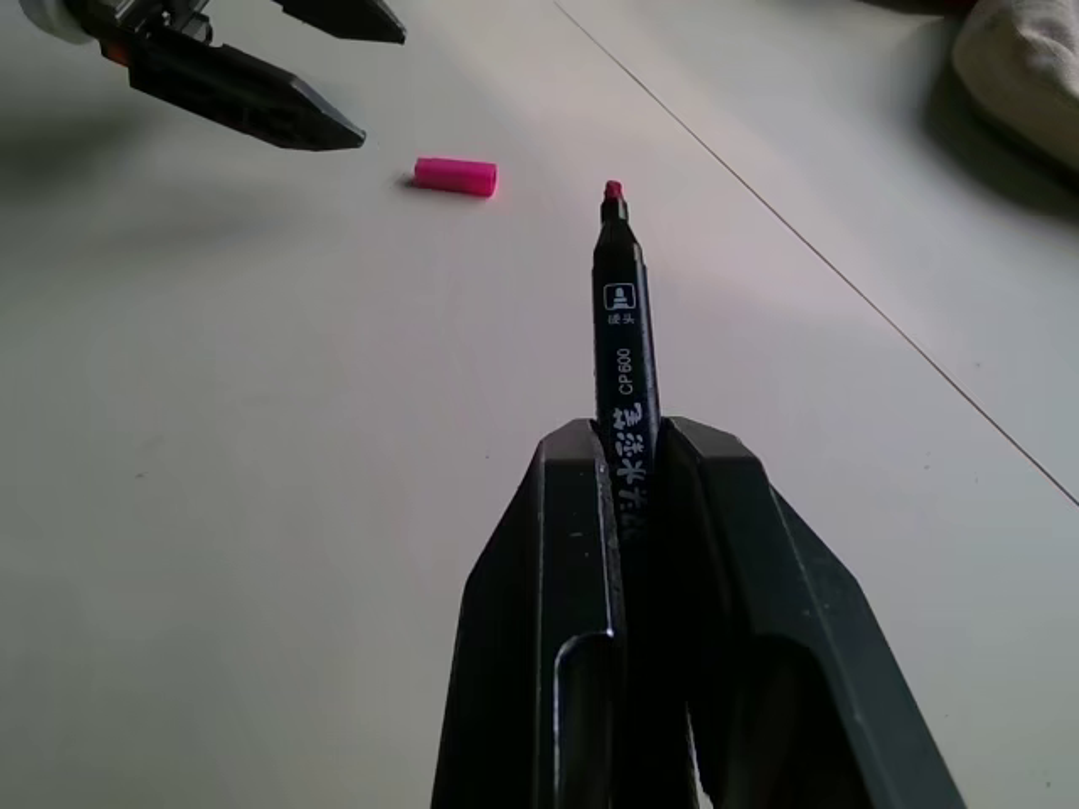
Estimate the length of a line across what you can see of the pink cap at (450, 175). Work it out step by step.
True size ~ 3.5 cm
Edge pixels: (416, 172), (496, 180)
Apparent size = sqrt((496 - 416)**2 + (180 - 172)**2) = 80 px
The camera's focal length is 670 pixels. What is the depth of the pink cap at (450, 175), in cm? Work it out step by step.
Distance = focal length * true size / apparent size = 670 * 3.5 / 80 = 29.3 cm
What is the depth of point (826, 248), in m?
0.284
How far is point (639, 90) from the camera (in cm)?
35.7
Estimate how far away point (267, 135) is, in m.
0.245
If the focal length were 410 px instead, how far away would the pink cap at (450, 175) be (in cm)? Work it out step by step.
Distance = focal length * true size / apparent size = 410 * 3.5 / 80 = 17.9 cm
